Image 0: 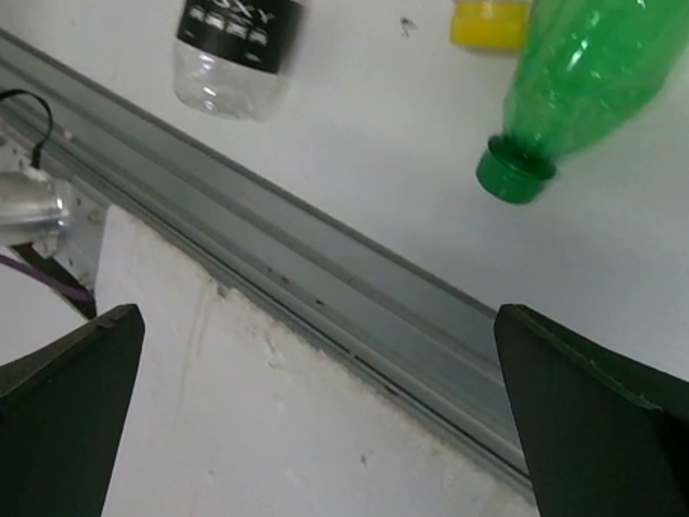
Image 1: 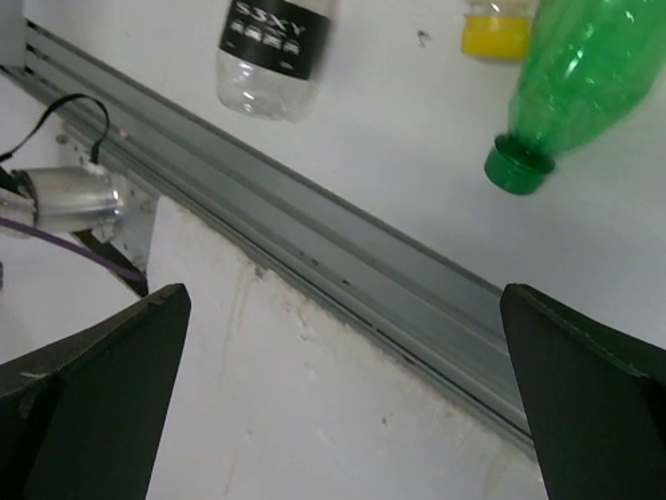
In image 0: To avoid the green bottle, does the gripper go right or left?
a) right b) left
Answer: b
